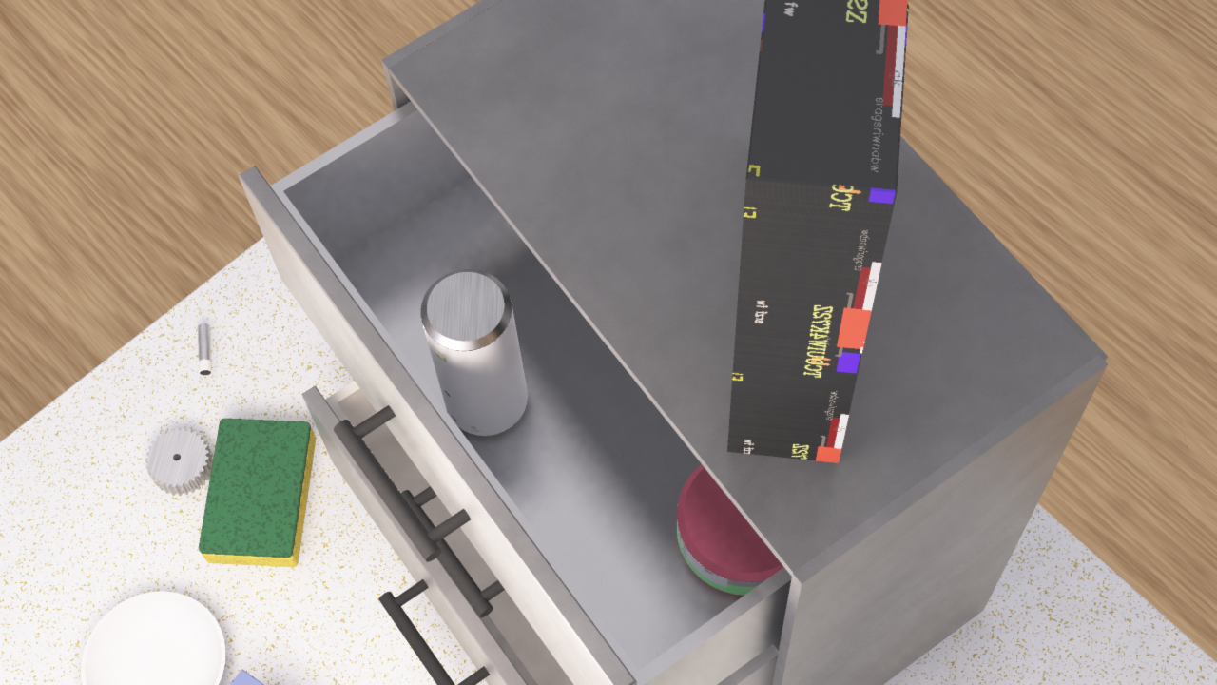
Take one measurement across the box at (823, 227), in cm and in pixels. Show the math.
True span ≈ 6.1 cm
Edge pixels: (742, 222), (888, 232)
Apparent span = √((888 − 742)² + (232 − 222)²) = 146 px
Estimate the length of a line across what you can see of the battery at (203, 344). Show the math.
True span ≈ 4.5 cm
Edge pixels: (203, 323), (205, 374)
Apparent span = √((205 − 203)² + (374 − 323)²) = 51 px
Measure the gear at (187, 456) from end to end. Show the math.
True span ≈ 5.2 cm
Edge pixels: (152, 479), (207, 443)
Apparent span = √((207 − 152)² + (479 − 443)²) = 66 px
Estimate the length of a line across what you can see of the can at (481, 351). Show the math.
True span ≈ 5.0 cm
Edge pixels: (434, 363), (517, 342)
Apparent span = √((517 − 434)² + (363 − 342)²) = 86 px
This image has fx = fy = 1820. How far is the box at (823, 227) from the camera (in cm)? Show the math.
Distance = focal length × true span / apparent span = 1820 × 6.1 / 146 = 76.0 cm
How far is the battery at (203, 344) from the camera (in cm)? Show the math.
Distance = focal length × true span / apparent span = 1820 × 4.5 / 51 = 160.6 cm
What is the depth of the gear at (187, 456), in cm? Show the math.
Distance = focal length × true span / apparent span = 1820 × 5.2 / 66 = 143.4 cm
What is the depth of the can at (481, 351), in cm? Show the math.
Distance = focal length × true span / apparent span = 1820 × 5.0 / 86 = 105.8 cm
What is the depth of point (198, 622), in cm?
141.7
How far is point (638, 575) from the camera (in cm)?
111.7
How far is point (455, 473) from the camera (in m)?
1.006
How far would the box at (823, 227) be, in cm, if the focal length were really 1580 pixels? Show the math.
Distance = focal length × true span / apparent span = 1580 × 6.1 / 146 = 66.0 cm
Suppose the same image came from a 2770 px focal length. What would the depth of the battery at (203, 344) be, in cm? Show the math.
Distance = focal length × true span / apparent span = 2770 × 4.5 / 51 = 244.4 cm
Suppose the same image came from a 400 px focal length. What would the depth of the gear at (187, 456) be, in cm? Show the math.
Distance = focal length × true span / apparent span = 400 × 5.2 / 66 = 31.5 cm
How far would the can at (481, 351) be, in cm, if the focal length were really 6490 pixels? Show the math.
Distance = focal length × true span / apparent span = 6490 × 5.0 / 86 = 377.3 cm
